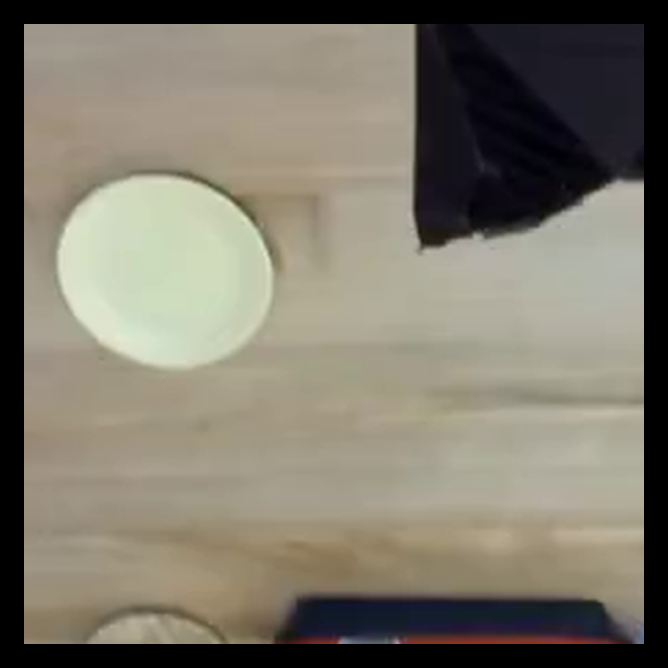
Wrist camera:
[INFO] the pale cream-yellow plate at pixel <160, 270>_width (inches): 4.7
